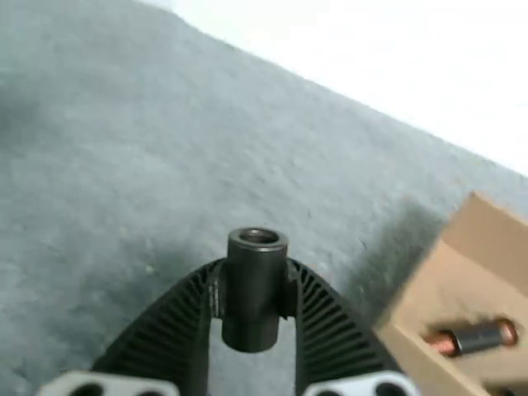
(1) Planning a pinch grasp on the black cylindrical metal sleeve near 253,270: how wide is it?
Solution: About 18 millimeters
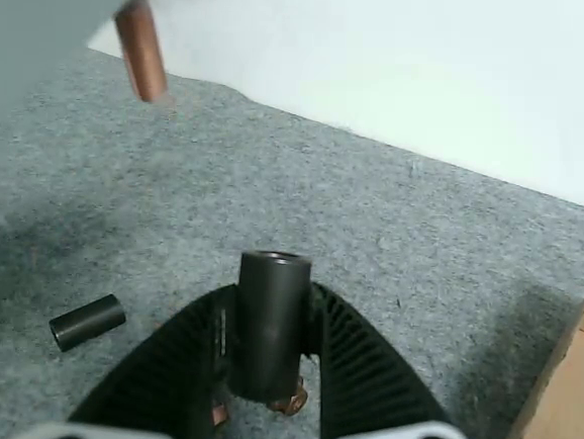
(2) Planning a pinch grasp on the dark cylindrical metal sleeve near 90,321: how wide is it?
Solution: About 16 millimeters
